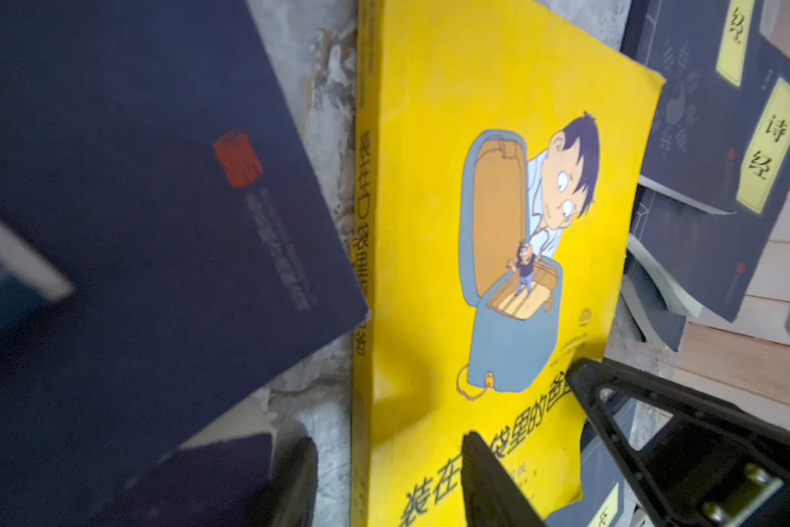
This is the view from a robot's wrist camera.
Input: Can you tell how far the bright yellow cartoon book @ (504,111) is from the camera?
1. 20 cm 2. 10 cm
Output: 2
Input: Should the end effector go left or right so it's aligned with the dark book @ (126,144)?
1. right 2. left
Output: 2
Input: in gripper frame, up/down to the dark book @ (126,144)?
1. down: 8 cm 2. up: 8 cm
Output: 2
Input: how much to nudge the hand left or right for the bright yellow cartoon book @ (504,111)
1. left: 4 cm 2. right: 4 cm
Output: 2
